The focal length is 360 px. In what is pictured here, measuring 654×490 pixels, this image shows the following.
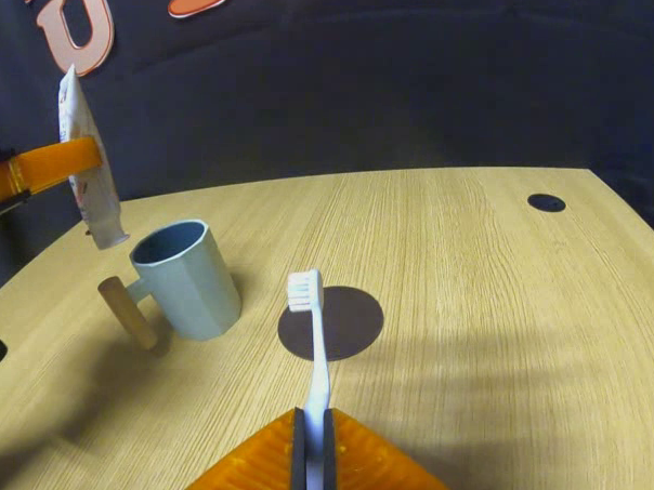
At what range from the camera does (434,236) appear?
357mm

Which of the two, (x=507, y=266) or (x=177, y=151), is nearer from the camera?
(x=507, y=266)

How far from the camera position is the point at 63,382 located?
23.5 centimetres

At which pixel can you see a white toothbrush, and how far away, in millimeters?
(318,388), 145 millimeters

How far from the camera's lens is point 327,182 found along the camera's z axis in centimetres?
54.6

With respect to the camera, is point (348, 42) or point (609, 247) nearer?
point (609, 247)

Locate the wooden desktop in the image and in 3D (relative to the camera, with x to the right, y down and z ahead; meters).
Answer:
(479, 332), at (0.112, 0.071, 0.230)

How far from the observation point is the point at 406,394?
0.20 meters

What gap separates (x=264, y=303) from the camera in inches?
11.89

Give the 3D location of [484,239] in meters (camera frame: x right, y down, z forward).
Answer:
(0.164, -0.008, 0.338)

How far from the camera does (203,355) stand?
254mm

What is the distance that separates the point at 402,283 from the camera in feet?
0.97

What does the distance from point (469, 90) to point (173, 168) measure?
54.5cm

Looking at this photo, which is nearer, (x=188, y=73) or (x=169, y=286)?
(x=169, y=286)

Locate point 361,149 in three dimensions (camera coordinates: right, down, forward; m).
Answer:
(0.056, -0.175, 0.544)

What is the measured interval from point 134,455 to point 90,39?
2.535ft

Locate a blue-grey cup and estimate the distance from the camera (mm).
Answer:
(186,283), 241 mm

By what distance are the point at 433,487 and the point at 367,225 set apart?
34.2cm

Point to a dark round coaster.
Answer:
[343,321]

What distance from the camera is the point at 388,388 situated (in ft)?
0.67

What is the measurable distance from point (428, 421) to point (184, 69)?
63.7 cm
